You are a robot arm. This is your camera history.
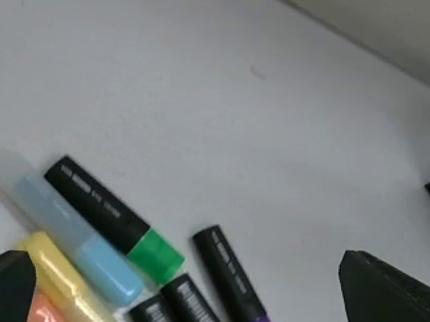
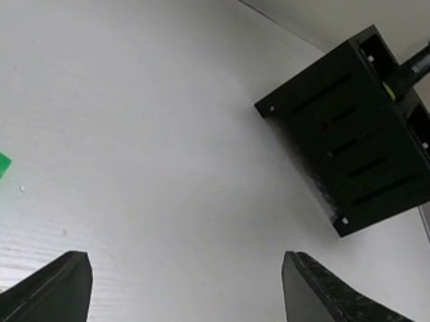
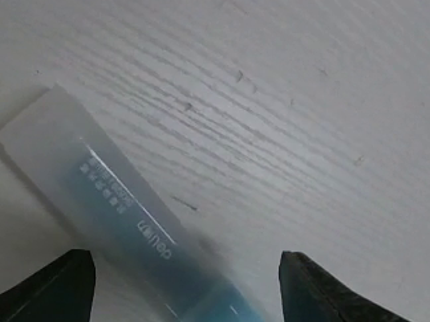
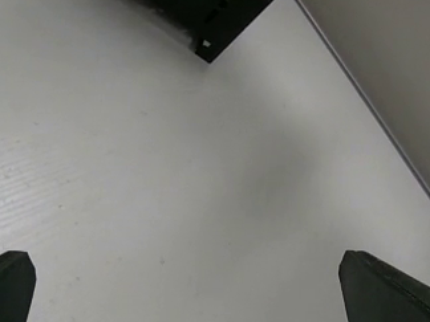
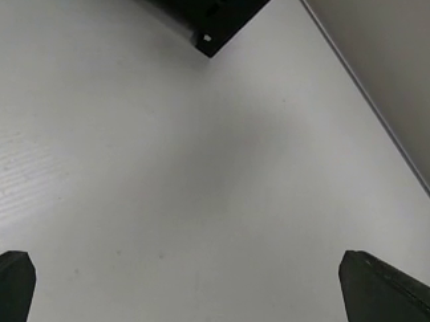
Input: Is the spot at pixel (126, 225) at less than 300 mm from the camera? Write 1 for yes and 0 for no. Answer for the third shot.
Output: 1
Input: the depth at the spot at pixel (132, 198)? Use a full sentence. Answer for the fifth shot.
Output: The spot at pixel (132, 198) is at a depth of 378 mm.
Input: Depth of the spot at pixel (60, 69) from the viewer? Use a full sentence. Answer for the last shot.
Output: The spot at pixel (60, 69) has a depth from the camera of 395 mm.
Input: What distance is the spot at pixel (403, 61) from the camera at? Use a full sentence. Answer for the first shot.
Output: The camera depth at the spot at pixel (403, 61) is 673 mm.
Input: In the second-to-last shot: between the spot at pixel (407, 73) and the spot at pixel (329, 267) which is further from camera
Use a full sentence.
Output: Between the spot at pixel (407, 73) and the spot at pixel (329, 267), the one lying at greater depth is the spot at pixel (407, 73).
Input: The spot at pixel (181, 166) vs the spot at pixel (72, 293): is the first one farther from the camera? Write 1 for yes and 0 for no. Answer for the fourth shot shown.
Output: 1
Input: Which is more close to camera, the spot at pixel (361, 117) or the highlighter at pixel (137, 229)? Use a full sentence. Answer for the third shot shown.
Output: Of the highlighter at pixel (137, 229) and the spot at pixel (361, 117), the one nearer the lens is the highlighter at pixel (137, 229).
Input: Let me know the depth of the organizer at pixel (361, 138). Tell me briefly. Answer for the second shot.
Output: The depth of the organizer at pixel (361, 138) is 557 mm.
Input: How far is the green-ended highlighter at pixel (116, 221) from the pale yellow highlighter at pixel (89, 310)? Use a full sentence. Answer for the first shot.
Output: The real-world distance between the green-ended highlighter at pixel (116, 221) and the pale yellow highlighter at pixel (89, 310) is approximately 60 mm.
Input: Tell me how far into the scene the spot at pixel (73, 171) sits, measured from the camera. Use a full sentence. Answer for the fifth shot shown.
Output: The distance from the camera to the spot at pixel (73, 171) is 357 mm.
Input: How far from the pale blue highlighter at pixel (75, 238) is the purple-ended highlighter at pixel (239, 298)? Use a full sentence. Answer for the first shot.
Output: The estimated distance from the pale blue highlighter at pixel (75, 238) to the purple-ended highlighter at pixel (239, 298) is 120 mm.
